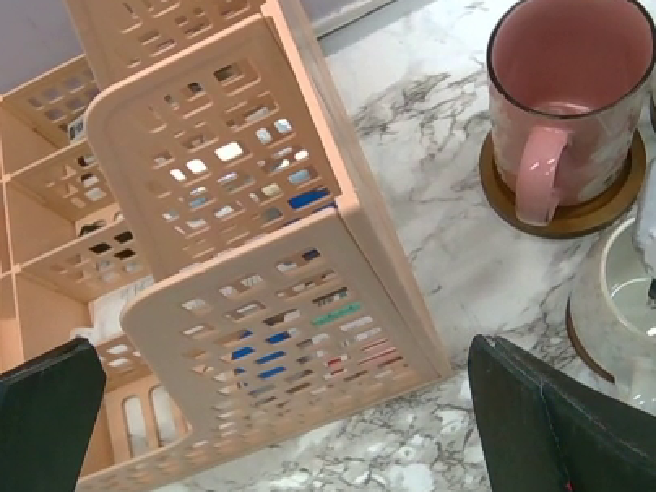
[request] I'd like the distance from the camera to the spot at 484,323.
[reply] 0.432 m from the camera.
[request] I'd like the distance from the camera to the spot at 104,486.
[reply] 0.406 m from the camera.
[request] I'd like the distance from the camera to the spot at 577,440.
[reply] 0.091 m from the camera.
[request] I'd like the distance from the camera to the spot at 54,434.
[reply] 0.119 m from the camera.
[request] I'd like the distance from the camera to the spot at 471,309.
[reply] 0.438 m from the camera.
[request] I'd like the distance from the camera to the spot at 588,226.
[reply] 0.425 m from the camera.
[request] 0.4 m: is the spot at 142,88 farther than that from the camera? Reply YES or NO.
[reply] NO
[request] I'm wondering how far the spot at 104,486 is from the spot at 54,434.
[reply] Best guess: 0.325 m.
